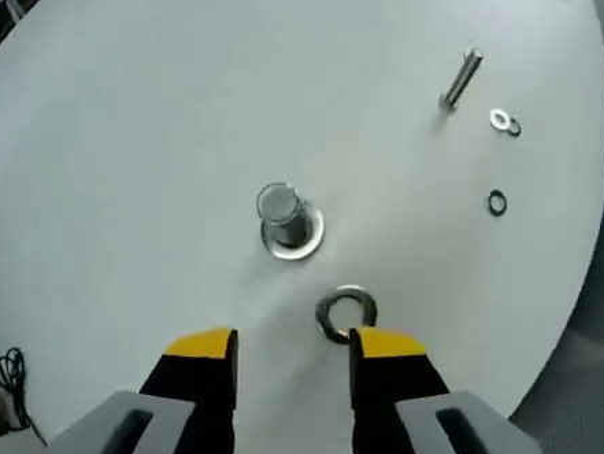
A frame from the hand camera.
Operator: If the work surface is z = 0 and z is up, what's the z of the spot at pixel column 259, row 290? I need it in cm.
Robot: 0.0 cm.
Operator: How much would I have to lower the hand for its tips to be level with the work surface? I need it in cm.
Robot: 4.7 cm.
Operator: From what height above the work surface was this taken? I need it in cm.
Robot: 17.9 cm.
